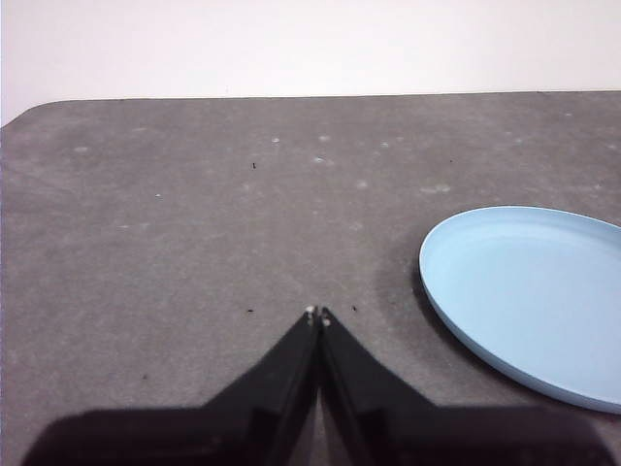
1. Which way, and how far, should the hand shift sideways to be centered on the light blue dish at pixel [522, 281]?
Estimate: 154 mm right.
2. Along the gripper's axis, how far is the light blue dish ahead of the jaws?
184 mm from the fingertips.
